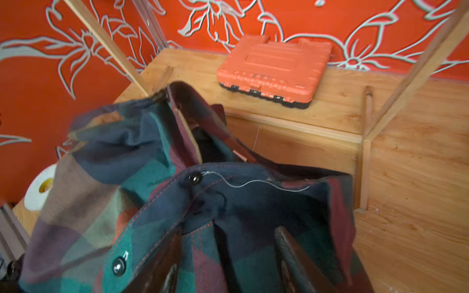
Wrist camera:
Let me know the depth of the orange tool case.
A: 0.200 m
B: 0.096 m
C: 0.871 m
D: 0.417 m
Answer: D
Check the length of the orange tool case.
A: 0.261 m
B: 0.162 m
C: 0.423 m
Answer: A
